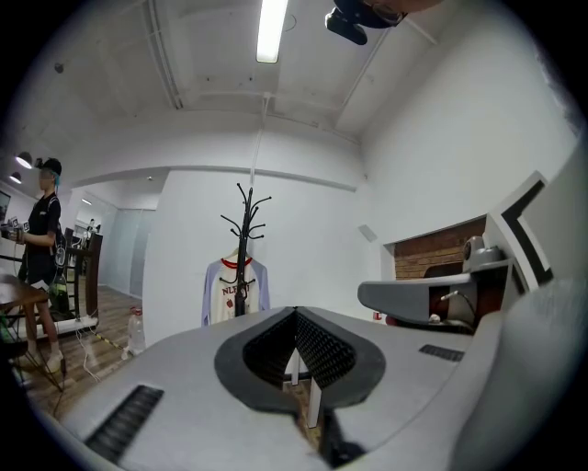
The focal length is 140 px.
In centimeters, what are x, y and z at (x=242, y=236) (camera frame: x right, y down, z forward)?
(-38.6, 1.2, 97.6)

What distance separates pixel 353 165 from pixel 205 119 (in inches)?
93.98

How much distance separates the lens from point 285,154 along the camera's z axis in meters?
1.612

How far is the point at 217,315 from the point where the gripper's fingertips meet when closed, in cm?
103.7

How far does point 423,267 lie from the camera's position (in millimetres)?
1046

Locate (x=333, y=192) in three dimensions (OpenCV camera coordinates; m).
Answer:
(0.480, -0.536, 1.671)

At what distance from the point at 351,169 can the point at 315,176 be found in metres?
0.602

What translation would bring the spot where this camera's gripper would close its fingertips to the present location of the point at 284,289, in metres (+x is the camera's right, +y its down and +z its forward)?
(-0.107, 0.457, 1.144)

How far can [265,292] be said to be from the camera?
1.064 m

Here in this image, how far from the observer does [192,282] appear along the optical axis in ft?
3.555

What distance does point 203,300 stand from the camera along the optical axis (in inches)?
30.94

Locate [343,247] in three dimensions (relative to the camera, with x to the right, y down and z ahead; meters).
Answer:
(0.540, 0.142, 1.499)

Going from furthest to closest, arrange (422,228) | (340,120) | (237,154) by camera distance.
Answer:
(340,120) → (237,154) → (422,228)

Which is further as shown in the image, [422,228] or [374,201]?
[374,201]

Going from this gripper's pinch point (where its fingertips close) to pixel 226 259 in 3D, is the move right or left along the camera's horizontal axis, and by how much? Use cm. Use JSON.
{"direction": "left", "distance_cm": 51.2}

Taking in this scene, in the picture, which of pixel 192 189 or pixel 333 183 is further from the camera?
pixel 333 183

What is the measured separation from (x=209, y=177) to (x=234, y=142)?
58.9 centimetres

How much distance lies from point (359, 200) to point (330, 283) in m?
1.158

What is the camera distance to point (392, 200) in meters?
1.333

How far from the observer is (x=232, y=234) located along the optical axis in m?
1.291

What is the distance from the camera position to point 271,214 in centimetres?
142.9

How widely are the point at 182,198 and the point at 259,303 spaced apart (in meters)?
1.381

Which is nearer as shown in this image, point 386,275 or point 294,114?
point 386,275

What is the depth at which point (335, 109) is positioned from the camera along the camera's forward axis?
169.4 cm

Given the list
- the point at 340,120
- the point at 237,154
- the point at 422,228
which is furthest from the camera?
the point at 340,120

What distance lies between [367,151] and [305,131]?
3.250 ft

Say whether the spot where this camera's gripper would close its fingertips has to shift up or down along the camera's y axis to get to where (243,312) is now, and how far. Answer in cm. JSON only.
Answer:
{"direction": "down", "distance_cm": 46.0}
